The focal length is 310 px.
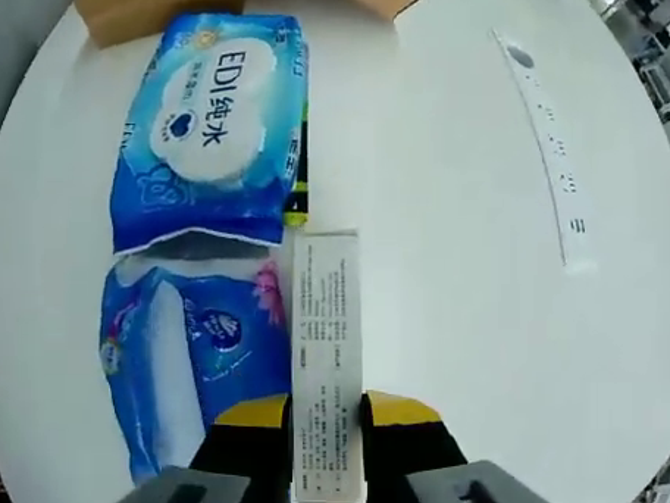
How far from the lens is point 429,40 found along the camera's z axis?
244 mm

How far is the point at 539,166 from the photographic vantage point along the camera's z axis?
23.4 cm

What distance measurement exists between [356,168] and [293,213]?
0.181ft

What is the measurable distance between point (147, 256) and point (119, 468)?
161 mm

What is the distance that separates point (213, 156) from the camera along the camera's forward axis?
0.488 ft

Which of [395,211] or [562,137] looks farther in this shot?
[562,137]

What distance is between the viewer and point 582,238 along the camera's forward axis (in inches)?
9.06

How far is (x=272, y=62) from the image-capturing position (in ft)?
0.536

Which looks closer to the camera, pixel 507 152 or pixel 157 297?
pixel 157 297

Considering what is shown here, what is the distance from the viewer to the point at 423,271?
0.646 feet

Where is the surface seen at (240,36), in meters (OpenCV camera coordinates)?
(-0.065, -0.151, 0.170)

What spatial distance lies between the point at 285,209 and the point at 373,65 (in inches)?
5.93

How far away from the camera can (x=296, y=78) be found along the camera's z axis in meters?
0.163

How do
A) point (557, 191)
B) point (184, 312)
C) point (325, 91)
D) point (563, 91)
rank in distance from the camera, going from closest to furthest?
point (184, 312), point (325, 91), point (557, 191), point (563, 91)

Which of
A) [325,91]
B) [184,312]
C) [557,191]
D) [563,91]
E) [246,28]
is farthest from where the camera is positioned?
[563,91]

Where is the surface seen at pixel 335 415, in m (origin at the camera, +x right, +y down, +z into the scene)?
(0.001, 0.059, 0.100)

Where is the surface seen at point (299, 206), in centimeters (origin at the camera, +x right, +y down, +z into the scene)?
(-2.2, -2.7, 18.7)

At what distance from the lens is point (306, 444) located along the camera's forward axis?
0.095m

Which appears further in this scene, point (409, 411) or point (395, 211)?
point (395, 211)

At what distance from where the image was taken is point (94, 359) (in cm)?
15.1

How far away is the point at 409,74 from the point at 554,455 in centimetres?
37.3

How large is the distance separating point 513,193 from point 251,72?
215 millimetres

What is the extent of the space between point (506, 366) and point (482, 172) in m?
0.150
